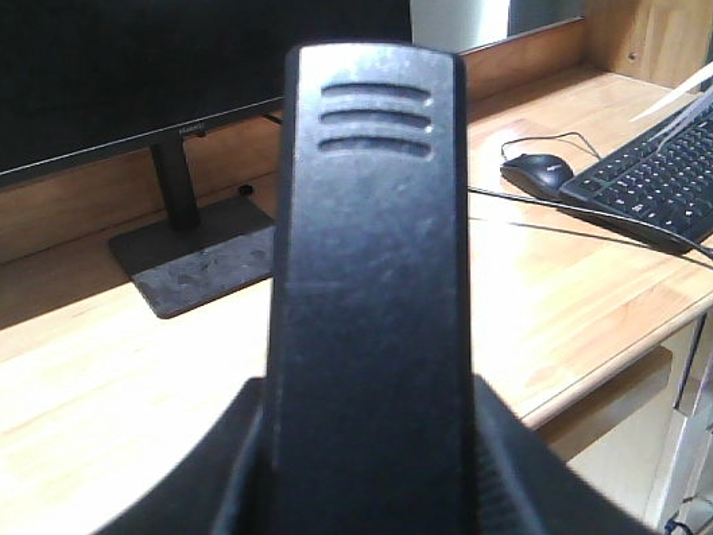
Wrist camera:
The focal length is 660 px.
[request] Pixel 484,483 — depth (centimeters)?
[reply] About 10 centimeters.
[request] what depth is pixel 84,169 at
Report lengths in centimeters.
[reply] Looks like 78 centimeters.
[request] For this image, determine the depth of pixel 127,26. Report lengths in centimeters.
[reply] It's 57 centimeters away.
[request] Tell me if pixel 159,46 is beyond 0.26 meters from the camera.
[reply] Yes
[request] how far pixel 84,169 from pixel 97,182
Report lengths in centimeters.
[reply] Straight line: 2 centimeters.
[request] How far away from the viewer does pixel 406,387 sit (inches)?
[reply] Depth: 4 inches.
